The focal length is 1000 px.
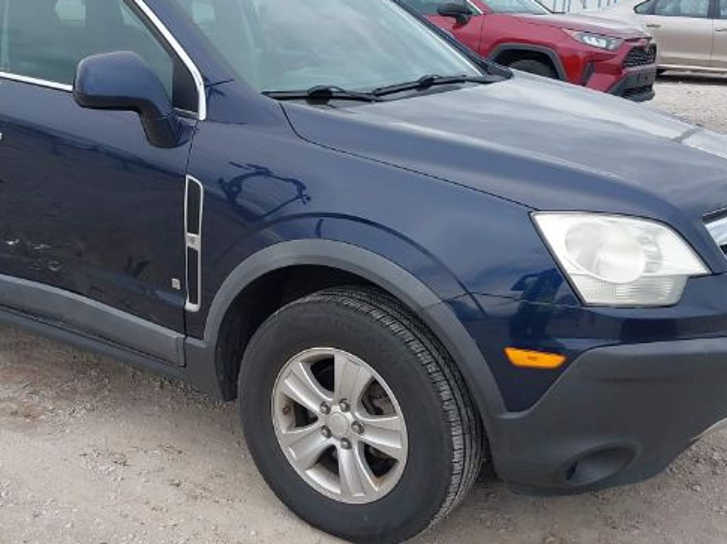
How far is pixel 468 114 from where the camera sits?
324 centimetres

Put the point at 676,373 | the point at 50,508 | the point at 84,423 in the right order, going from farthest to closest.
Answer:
the point at 84,423 → the point at 50,508 → the point at 676,373

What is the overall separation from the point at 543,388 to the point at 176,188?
1.29 meters

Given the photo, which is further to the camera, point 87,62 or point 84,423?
point 84,423

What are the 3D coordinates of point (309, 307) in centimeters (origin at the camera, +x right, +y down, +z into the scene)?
(-16, 11, 294)

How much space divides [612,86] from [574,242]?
7926 millimetres

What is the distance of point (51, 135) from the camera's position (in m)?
3.38

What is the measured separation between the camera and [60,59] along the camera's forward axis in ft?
11.4

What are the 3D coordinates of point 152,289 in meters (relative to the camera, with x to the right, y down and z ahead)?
(-0.70, 0.06, 3.29)

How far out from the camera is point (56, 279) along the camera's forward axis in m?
3.52

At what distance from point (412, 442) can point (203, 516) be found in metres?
0.85

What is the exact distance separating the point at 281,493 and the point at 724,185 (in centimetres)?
163

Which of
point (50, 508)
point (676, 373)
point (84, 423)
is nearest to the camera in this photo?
point (676, 373)

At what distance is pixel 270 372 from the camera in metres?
3.06

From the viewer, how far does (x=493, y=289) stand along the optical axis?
2.66m

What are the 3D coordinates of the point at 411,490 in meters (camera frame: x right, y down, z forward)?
(0.13, 0.62, 2.89)

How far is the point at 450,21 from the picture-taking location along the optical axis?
1090 cm

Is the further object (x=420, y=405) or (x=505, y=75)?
(x=505, y=75)

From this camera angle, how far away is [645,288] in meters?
2.66

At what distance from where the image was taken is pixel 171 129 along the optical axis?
123 inches

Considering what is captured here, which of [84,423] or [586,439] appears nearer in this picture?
[586,439]

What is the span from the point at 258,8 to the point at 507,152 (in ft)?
3.99

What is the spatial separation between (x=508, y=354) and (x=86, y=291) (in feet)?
5.18
